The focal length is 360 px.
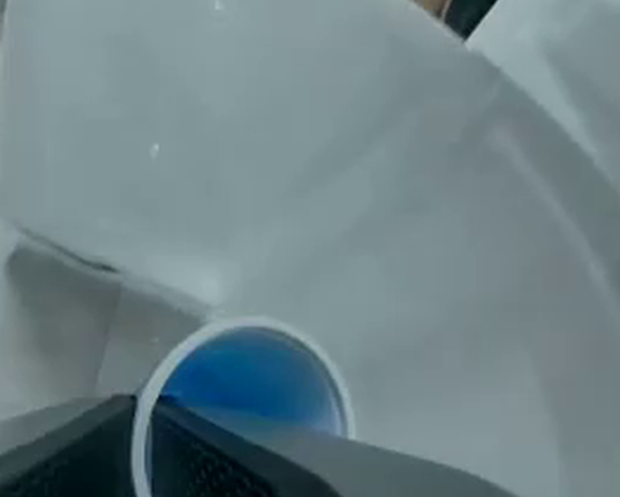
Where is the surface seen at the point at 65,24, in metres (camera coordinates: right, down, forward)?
(-0.146, -0.149, 0.167)

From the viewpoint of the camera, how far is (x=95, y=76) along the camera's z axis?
7.88 inches

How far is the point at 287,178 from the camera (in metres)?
0.29

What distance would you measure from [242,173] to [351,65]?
0.385ft

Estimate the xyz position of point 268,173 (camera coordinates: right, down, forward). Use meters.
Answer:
(-0.031, -0.060, 0.289)

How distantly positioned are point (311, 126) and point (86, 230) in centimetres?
24.1

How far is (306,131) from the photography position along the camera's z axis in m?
0.26

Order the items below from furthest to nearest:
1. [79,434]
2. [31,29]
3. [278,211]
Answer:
[278,211] > [31,29] > [79,434]

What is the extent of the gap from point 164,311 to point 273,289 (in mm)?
148

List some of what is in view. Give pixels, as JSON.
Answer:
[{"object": "blue cup", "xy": [249, 394]}]

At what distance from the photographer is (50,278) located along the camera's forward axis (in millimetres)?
336

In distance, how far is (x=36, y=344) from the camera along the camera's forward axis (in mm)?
295

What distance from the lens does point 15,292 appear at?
301 mm

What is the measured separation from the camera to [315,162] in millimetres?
281

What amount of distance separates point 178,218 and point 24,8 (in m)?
0.22

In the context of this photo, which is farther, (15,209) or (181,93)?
(15,209)

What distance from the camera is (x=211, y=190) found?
29.6cm

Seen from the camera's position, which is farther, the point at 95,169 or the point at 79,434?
the point at 95,169
